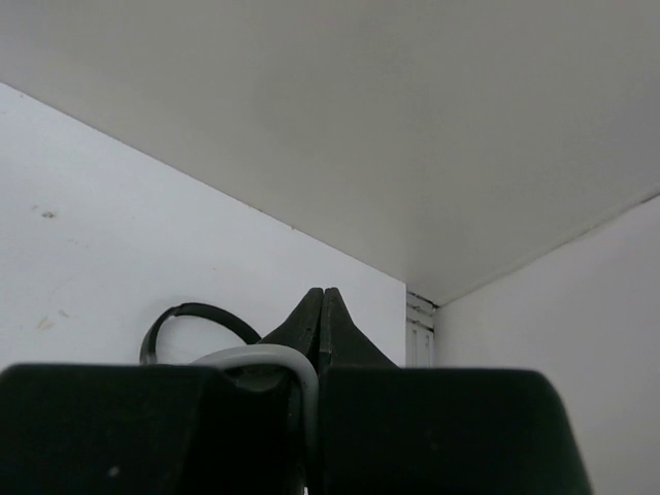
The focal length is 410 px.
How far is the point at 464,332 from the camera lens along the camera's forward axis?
0.697 m

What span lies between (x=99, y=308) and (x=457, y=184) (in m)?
0.447

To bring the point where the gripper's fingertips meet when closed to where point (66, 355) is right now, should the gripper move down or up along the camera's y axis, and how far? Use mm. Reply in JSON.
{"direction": "down", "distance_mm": 90}

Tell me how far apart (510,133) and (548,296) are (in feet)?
0.859

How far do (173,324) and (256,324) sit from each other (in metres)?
0.104

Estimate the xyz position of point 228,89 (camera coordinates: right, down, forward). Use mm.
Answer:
(-125, -176, 456)

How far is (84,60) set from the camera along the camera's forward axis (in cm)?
45.0

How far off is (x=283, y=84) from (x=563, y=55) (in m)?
0.282

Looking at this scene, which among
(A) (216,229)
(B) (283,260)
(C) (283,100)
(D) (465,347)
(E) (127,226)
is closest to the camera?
(C) (283,100)

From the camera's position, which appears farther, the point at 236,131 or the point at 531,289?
the point at 531,289

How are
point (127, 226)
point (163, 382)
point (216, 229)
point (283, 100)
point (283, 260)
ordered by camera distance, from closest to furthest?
point (163, 382), point (283, 100), point (127, 226), point (216, 229), point (283, 260)

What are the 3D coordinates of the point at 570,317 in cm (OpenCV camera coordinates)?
(31.1, 9.7, 53.9)

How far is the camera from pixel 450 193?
0.542 metres

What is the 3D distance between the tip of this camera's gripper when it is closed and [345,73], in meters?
0.339

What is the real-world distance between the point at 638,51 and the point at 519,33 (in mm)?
111

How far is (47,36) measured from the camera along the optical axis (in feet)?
1.421

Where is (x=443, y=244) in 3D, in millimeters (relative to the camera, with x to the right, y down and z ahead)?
(163, 1, 630)

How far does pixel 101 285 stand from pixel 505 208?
0.510 meters

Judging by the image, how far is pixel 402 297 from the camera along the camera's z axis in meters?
0.710

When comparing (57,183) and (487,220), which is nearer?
(57,183)

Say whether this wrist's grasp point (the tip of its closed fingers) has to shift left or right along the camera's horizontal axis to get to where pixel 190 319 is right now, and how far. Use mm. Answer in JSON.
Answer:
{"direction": "left", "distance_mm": 170}

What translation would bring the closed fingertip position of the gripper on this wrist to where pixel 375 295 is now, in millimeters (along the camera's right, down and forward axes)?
(67, 65, 526)

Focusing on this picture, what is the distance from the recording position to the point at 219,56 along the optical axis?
1.399 feet

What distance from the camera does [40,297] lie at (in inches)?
15.97

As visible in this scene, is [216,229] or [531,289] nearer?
[216,229]

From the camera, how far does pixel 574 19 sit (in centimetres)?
35.4

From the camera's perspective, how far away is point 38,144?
0.477m
